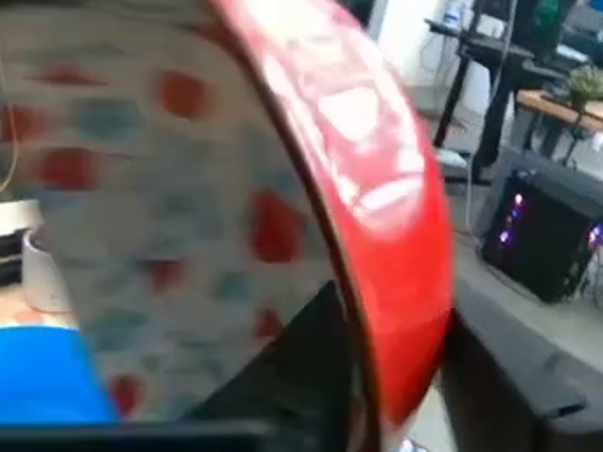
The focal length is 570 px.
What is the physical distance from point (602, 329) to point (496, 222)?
2.487 feet

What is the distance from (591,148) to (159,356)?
12.307ft

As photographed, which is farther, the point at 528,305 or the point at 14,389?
the point at 528,305

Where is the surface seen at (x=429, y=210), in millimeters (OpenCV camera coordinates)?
(19, -2, 85)

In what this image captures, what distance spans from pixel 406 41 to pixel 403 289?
16.364 ft

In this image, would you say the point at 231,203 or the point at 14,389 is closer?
the point at 231,203

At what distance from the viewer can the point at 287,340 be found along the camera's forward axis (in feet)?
0.258

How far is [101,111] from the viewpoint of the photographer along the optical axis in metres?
0.156

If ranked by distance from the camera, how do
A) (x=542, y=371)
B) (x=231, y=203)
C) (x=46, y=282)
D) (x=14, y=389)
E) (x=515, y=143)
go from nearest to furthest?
(x=542, y=371), (x=231, y=203), (x=14, y=389), (x=46, y=282), (x=515, y=143)

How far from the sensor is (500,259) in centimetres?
307.6

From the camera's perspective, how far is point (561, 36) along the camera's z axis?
10.343ft

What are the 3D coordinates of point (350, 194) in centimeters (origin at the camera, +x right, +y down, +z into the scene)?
(0.6, -0.4, 7.3)

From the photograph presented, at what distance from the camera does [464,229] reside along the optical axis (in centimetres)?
340.9

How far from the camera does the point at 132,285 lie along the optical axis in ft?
0.561

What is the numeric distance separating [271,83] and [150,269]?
111mm

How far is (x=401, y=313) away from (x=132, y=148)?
0.108 meters

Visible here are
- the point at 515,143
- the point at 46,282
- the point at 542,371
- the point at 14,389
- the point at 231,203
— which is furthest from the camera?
the point at 515,143

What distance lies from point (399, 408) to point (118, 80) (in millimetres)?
110

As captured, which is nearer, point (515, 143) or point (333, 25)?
point (333, 25)

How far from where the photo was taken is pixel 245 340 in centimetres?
15.9

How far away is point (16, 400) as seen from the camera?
0.332 metres

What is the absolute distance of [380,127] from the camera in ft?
0.270

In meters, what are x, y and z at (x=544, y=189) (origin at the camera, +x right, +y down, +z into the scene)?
(1.236, -0.188, 2.829)
